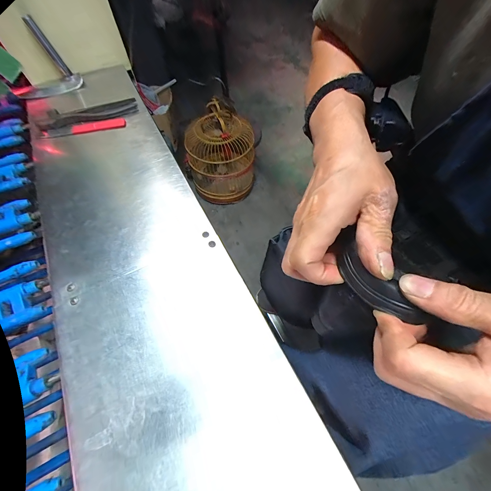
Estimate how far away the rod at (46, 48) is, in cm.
48.4
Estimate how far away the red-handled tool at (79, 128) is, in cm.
48.2
